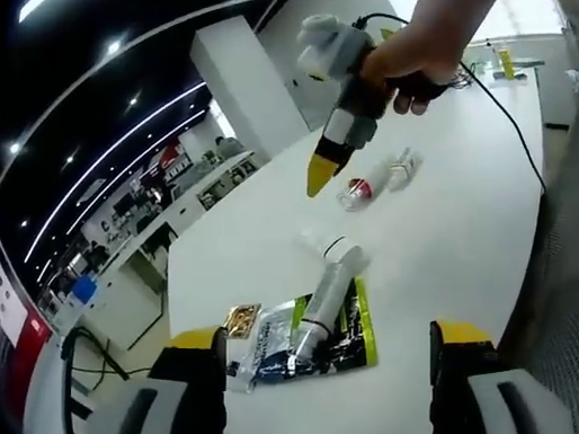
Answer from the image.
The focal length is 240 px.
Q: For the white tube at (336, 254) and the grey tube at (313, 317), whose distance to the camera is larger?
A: My answer is the white tube.
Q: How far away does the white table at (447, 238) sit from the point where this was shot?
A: Its depth is about 0.234 metres.
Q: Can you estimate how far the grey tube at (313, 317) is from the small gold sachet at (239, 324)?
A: Around 0.152 metres, point to point.
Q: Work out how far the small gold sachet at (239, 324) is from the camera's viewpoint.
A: Its depth is about 0.325 metres.
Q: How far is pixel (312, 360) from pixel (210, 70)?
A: 3.256 metres
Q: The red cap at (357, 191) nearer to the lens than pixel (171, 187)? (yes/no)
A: yes
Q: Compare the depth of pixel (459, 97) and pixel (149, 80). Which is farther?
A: Pixel (149, 80) is the more distant one.
